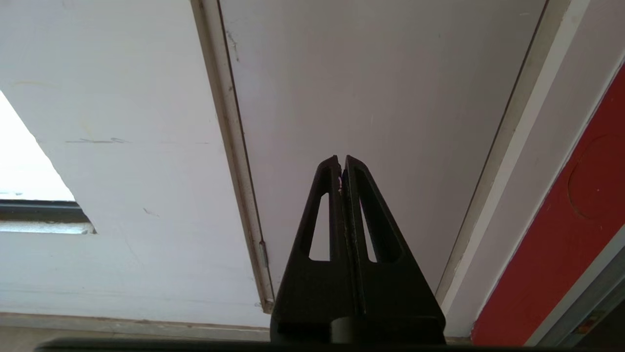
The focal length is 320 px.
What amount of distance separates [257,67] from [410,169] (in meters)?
0.378

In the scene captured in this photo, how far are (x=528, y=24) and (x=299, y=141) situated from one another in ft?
1.435

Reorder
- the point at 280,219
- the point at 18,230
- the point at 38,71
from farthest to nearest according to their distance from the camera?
the point at 18,230 > the point at 280,219 > the point at 38,71

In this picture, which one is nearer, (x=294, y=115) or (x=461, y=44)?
(x=461, y=44)

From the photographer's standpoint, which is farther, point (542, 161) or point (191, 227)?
point (191, 227)

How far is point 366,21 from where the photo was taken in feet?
1.687

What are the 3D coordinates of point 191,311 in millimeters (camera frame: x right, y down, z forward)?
(-426, 454, 1105)

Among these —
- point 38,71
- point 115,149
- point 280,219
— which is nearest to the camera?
point 38,71

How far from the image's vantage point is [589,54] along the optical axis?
1.604 feet

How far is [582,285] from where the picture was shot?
1.841ft

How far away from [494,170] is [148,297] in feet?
3.601

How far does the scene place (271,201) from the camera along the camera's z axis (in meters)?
0.786

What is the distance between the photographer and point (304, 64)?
56.6 cm

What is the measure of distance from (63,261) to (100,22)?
0.803m

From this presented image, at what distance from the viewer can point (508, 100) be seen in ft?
1.913

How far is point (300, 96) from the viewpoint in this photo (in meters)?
0.605

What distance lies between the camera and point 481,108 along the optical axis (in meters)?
0.594

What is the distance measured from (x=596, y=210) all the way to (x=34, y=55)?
1009 mm

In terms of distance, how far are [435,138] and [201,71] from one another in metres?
0.460

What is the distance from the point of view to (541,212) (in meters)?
0.674

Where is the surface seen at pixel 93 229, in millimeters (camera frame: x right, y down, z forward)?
(-616, 136, 882)

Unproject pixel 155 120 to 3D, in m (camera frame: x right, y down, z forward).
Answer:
(-0.314, -0.120, 0.627)

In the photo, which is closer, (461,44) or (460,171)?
(461,44)
